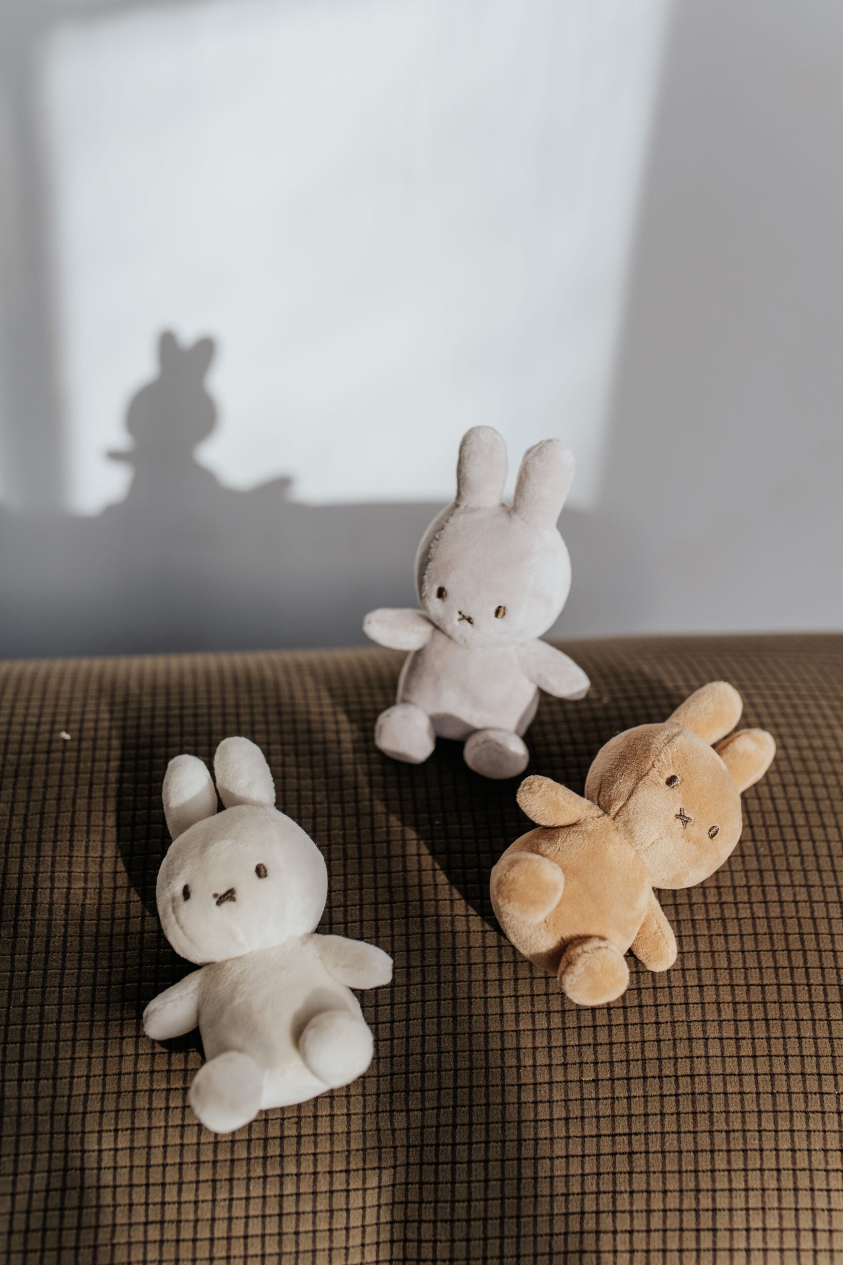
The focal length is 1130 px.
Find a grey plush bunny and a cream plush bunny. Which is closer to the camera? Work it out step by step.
Grey plush bunny: at (484, 613), depth: about 67.1 cm
Cream plush bunny: at (254, 947), depth: about 59.9 cm
Comparison: 59.9 < 67.1
Answer: cream plush bunny
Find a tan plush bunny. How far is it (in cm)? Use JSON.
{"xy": [626, 843], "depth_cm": 63.9}
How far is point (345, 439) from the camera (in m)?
0.956
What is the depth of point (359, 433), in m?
0.955
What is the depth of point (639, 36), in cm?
82.7
